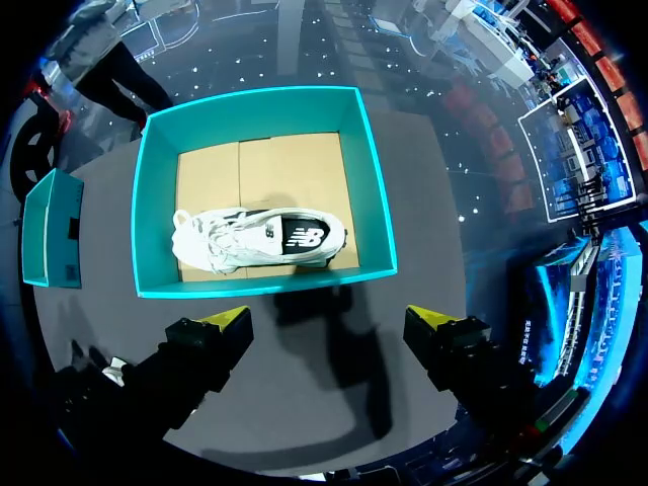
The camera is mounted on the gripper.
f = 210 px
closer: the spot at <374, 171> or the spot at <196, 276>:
The spot at <374, 171>.
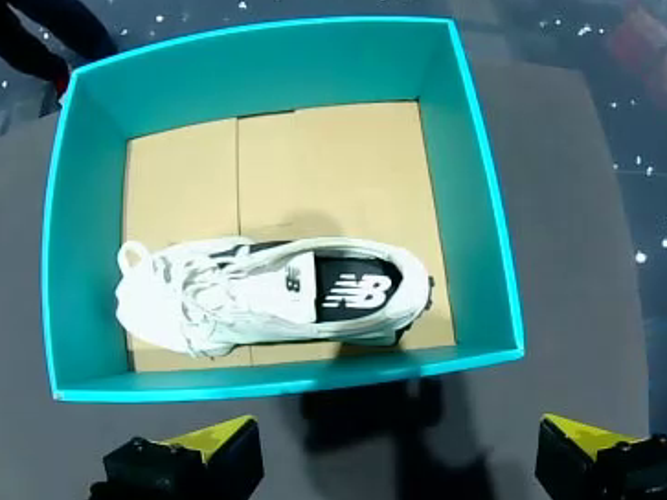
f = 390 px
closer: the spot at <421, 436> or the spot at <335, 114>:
The spot at <421, 436>.
